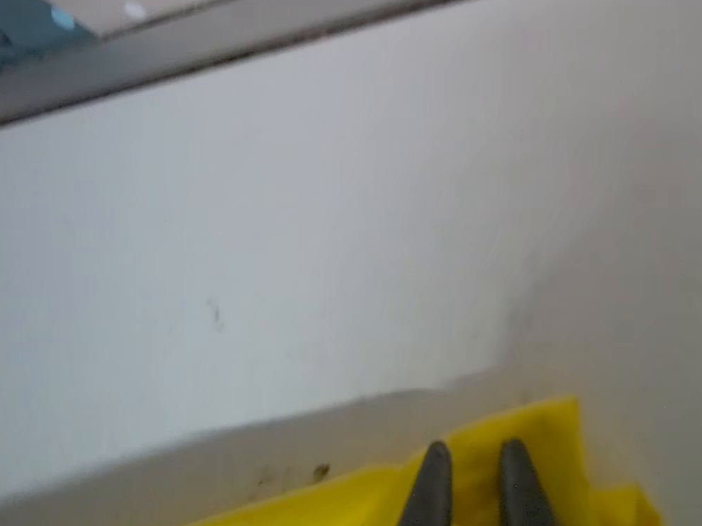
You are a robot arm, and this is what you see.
**Which object lies further away from the lens, the spot at pixel column 53, row 329 or the spot at pixel column 201, row 496? Use a full sentence.**
Measured from the camera, the farther of the spot at pixel column 53, row 329 and the spot at pixel column 201, row 496 is the spot at pixel column 53, row 329.

**Estimate depth: the spot at pixel column 465, row 191. Use a full sentence.**
The spot at pixel column 465, row 191 has a depth from the camera of 11.9 cm.

**Compared with the spot at pixel column 479, row 280, is the spot at pixel column 160, row 399 closer to the camera? True or false?**
False.

**Camera-to-spot at pixel column 338, row 463 range? Use a full sentence.**
Measured from the camera, the spot at pixel column 338, row 463 is 13.3 cm away.

**Estimate how far from the lens the spot at pixel column 271, row 408 is. Use a full sentence.**
The spot at pixel column 271, row 408 sits 14.4 cm from the camera.

**If you stretched a string from the spot at pixel column 53, row 329 straight to the spot at pixel column 465, row 191, how long would it be? Use a full sentence.**
The distance of the spot at pixel column 53, row 329 from the spot at pixel column 465, row 191 is about 14.7 cm.

